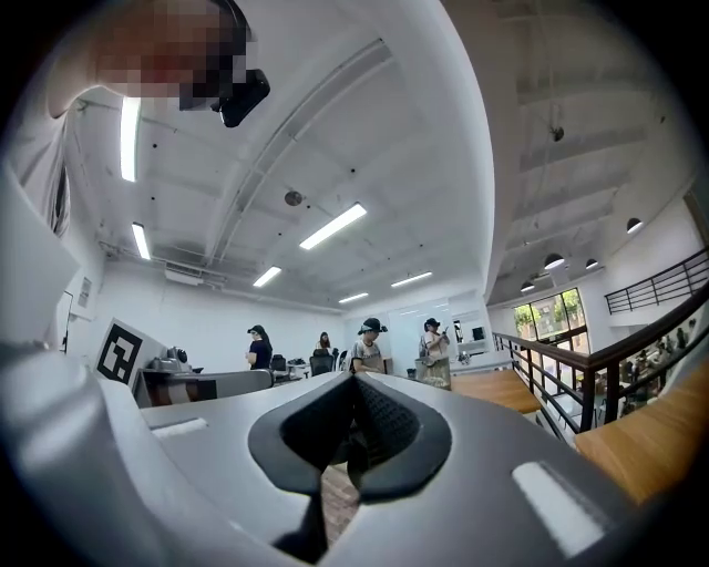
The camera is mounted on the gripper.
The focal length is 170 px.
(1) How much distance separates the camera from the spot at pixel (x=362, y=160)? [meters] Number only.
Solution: 2.0
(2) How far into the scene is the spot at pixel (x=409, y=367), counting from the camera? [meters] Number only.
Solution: 4.9
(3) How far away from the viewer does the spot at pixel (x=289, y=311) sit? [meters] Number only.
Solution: 5.4
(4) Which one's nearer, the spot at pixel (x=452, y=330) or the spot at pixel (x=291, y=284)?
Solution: spot at pixel (x=452, y=330)
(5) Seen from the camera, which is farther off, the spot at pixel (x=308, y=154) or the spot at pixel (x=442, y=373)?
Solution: spot at pixel (x=308, y=154)
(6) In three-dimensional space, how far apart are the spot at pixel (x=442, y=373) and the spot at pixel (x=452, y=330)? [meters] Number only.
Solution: 3.9
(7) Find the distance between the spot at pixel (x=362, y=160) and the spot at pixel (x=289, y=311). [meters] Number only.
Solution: 4.9
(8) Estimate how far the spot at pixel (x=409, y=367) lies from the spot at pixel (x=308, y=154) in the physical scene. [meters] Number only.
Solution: 5.8
